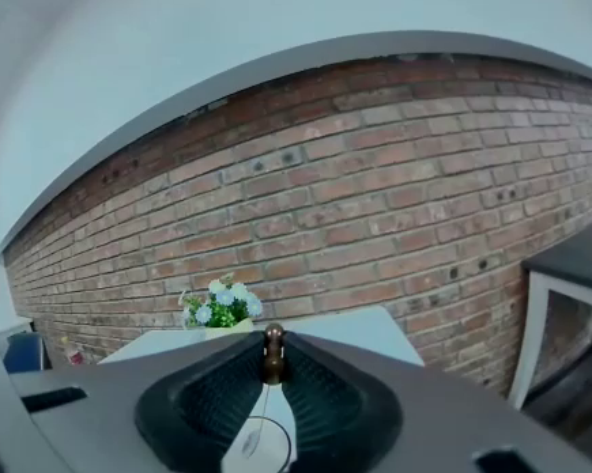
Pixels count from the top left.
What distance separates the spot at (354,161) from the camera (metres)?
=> 0.516 metres.
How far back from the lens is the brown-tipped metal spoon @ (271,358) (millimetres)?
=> 97 millimetres.
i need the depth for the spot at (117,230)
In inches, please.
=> 24.0 inches.
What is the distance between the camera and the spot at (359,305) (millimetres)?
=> 537 millimetres.
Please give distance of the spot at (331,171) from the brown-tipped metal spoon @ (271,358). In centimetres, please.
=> 49.7 centimetres.
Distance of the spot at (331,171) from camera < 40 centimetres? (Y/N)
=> N.
